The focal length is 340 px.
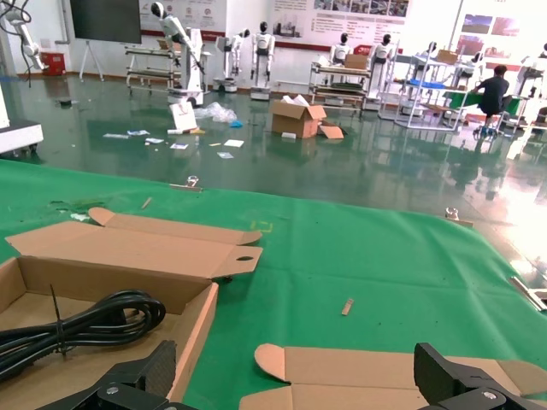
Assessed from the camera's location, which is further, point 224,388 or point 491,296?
point 491,296

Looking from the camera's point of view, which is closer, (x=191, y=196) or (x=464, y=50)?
(x=191, y=196)

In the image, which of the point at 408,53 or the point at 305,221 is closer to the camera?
the point at 305,221

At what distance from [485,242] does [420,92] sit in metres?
4.769

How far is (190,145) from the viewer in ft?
11.866

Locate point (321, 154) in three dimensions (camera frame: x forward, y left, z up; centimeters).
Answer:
(368.7, -51.0, 58.3)

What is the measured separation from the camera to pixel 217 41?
5336mm

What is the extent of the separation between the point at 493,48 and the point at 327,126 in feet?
8.482

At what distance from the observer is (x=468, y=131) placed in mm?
4883

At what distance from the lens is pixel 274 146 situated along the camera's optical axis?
3.820 meters

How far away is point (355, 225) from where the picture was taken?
0.655 meters

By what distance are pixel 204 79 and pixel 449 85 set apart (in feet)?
12.107

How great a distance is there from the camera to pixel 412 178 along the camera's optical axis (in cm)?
324.3

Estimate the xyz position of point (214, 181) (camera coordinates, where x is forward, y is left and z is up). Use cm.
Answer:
(284.0, 51.1, 21.8)

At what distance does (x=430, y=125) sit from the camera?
16.324ft

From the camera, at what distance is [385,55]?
481.1cm

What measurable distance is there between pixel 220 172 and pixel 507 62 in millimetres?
4300

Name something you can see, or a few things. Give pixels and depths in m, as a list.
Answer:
- holed box (201,320): 0.325 m
